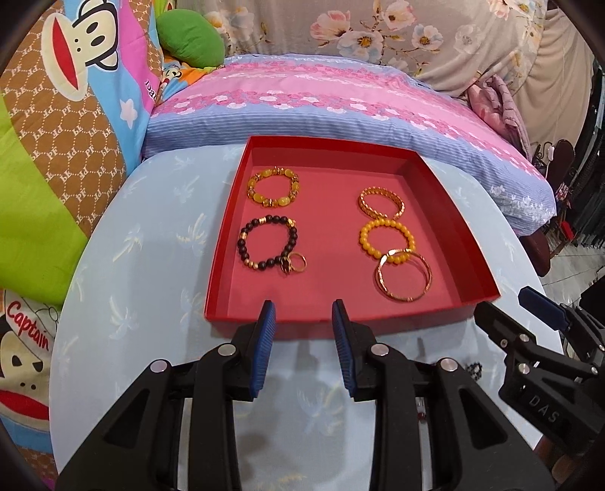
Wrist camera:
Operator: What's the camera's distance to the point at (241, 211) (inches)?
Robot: The point at (241, 211) sits about 9.6 in away.
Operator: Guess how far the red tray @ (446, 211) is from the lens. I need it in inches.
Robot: That's 9.3 in.
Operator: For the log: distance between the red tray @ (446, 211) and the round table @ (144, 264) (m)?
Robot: My estimate is 0.342 m.
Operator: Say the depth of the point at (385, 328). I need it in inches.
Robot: Roughly 6.3 in from the viewpoint.
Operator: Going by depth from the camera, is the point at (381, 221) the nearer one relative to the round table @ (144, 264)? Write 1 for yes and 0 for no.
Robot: 0
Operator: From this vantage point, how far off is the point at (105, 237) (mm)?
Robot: The camera is 216 mm from the point at (105, 237).
